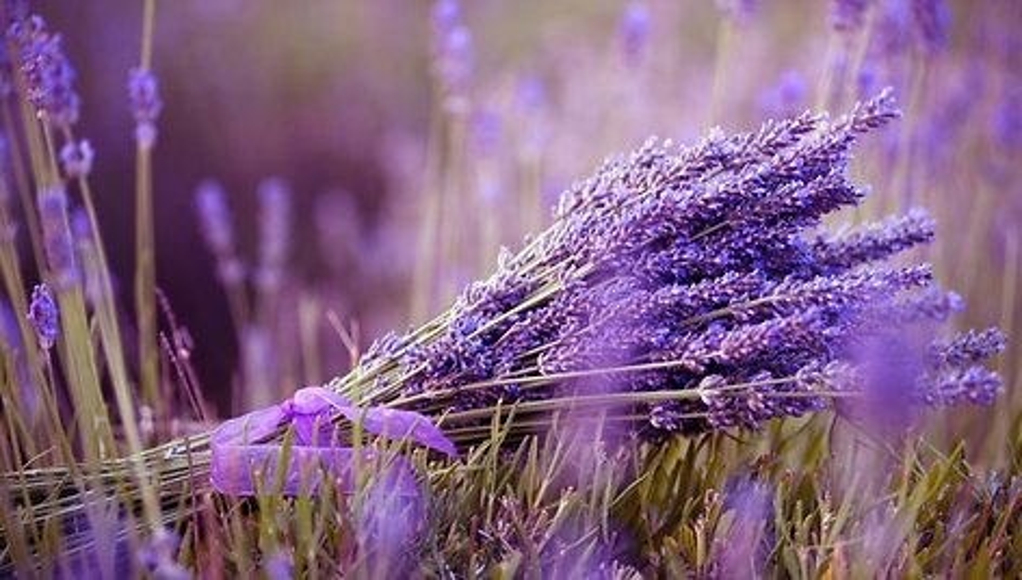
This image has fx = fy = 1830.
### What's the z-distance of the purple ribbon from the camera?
Roughly 56.5 cm.

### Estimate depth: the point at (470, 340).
Roughly 58.3 cm.

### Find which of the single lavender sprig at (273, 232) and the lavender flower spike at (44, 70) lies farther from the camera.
The single lavender sprig.

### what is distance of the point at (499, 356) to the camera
Roughly 58.5 cm.

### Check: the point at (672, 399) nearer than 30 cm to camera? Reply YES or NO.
NO.

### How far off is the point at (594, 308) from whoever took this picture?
Roughly 57.4 cm.

